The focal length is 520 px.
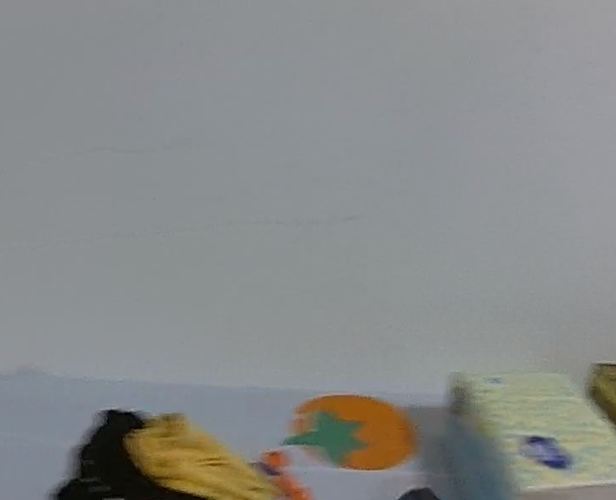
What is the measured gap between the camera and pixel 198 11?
0.32 metres

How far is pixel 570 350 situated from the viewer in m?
0.39

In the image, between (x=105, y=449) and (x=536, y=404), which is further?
(x=536, y=404)

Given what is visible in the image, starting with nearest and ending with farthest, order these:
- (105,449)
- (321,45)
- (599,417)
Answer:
(105,449) < (599,417) < (321,45)

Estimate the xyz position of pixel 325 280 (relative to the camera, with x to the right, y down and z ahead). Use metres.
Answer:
(0.012, 0.021, 0.364)

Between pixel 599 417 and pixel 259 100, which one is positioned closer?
pixel 599 417

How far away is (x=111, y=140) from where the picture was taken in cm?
33.4

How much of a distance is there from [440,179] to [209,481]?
25.0cm

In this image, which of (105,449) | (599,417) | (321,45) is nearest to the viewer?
(105,449)

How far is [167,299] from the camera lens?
0.36 m

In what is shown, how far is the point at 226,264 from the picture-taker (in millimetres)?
359

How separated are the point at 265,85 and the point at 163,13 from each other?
0.279 ft

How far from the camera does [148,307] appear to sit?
1.189 ft

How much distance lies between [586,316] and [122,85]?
1.280 ft

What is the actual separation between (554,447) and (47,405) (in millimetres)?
327

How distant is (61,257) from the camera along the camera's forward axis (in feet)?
1.15

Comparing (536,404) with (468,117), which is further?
(468,117)

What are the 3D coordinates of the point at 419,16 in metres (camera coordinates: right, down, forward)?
(0.083, -0.161, 0.326)

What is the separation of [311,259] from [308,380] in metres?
0.09

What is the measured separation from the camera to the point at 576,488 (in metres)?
0.19

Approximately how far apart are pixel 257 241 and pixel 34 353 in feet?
0.66

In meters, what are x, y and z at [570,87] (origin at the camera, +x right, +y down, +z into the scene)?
(0.201, -0.126, 0.339)

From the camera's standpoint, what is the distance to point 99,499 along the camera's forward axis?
0.569 ft
